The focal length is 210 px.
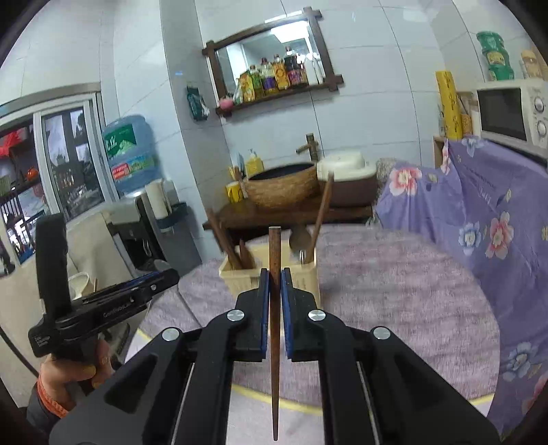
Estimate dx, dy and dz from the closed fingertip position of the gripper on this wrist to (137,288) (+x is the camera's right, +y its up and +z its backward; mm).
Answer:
(-120, -22, -19)

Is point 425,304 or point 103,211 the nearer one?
point 425,304

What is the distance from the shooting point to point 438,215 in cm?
61.3

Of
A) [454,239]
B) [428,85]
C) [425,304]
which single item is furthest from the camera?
[428,85]

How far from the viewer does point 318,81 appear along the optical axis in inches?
36.38

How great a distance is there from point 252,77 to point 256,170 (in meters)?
0.568

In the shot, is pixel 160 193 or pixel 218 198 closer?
pixel 160 193

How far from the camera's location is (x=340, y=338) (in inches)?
2.43

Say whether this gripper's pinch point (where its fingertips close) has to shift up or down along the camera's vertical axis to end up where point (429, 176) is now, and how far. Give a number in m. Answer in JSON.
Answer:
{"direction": "up", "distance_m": 0.207}

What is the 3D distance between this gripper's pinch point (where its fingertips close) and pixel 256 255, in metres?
0.229

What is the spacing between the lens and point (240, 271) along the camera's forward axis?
0.293 metres

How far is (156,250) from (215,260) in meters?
0.486

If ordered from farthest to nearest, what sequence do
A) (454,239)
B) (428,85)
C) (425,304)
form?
(428,85) > (454,239) > (425,304)

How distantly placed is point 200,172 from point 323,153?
706 mm

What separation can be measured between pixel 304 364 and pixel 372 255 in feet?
1.038

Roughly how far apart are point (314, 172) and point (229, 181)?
0.622 meters

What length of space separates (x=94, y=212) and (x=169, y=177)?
51.3 cm

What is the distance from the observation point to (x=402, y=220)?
673mm

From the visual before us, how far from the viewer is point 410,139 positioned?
3.172 ft

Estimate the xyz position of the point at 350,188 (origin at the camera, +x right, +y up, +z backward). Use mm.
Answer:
(276, 120, -724)

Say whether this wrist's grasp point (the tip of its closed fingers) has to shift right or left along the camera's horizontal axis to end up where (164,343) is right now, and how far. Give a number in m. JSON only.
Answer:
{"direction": "left", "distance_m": 0.038}

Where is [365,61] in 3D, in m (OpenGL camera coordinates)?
(0.513, 0.895, -0.841)

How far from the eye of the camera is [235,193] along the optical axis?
4.061 ft

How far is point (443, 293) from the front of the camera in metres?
0.292

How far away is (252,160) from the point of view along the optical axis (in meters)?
1.239

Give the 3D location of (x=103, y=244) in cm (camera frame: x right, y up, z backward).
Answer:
(-96.3, -13.4, -89.0)

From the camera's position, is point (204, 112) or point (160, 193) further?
point (204, 112)
